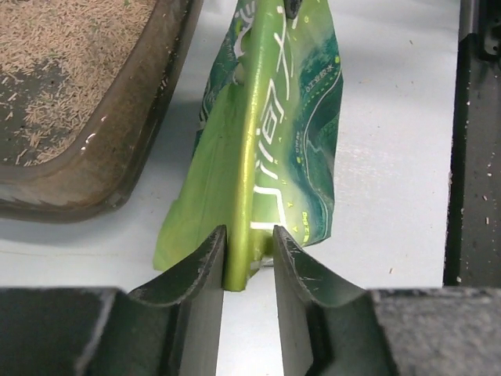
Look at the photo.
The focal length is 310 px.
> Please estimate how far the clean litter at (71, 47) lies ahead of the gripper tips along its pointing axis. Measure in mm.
263 millimetres
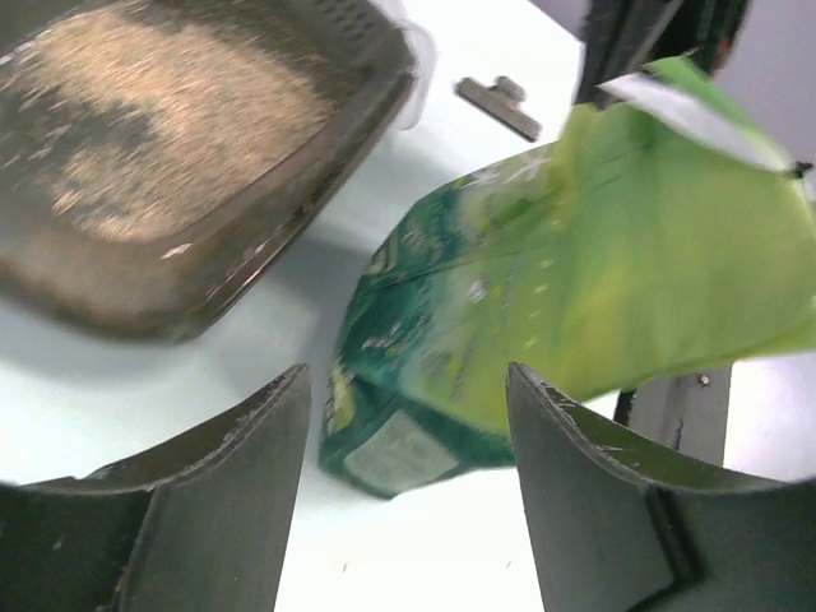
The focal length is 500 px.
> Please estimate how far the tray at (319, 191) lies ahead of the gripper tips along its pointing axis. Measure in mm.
200 millimetres
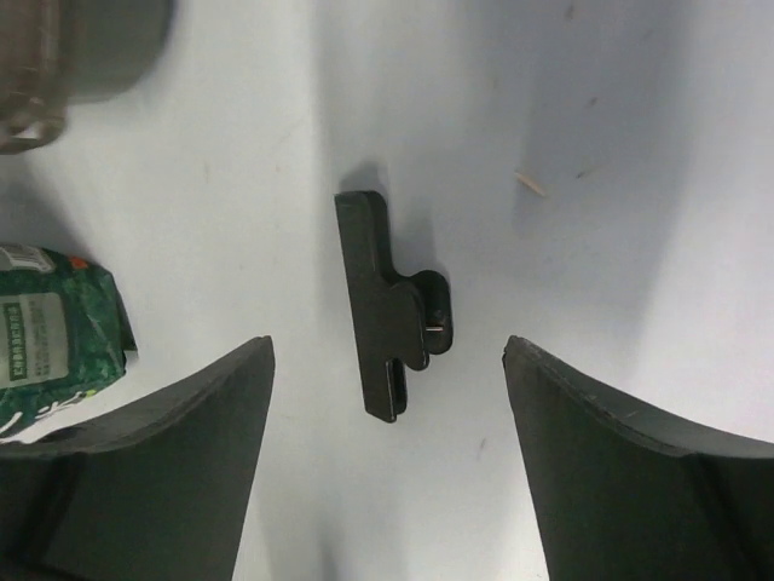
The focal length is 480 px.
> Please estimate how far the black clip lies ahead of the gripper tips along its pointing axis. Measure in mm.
33 millimetres
